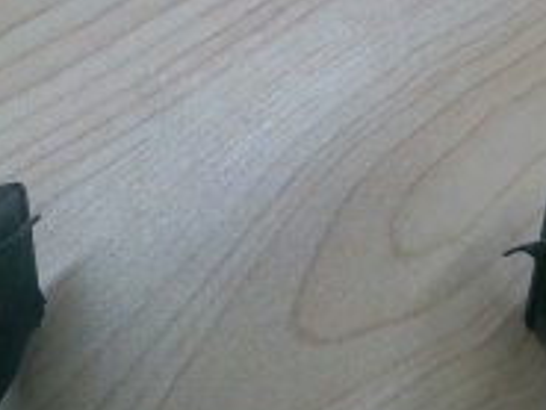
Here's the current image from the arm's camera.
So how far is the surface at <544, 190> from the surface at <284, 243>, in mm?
The real-world distance between the surface at <544, 190> and the surface at <284, 243> is approximately 47 millimeters.
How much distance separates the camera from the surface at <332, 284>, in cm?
The surface at <332, 284> sits 10.5 centimeters from the camera.
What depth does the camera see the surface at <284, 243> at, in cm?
Measured from the camera, the surface at <284, 243> is 10.8 centimeters away.
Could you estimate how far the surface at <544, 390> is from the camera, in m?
The surface at <544, 390> appears at a camera distance of 0.099 meters.
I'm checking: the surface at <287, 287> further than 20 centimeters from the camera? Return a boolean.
False
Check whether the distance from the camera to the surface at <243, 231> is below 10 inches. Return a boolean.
True
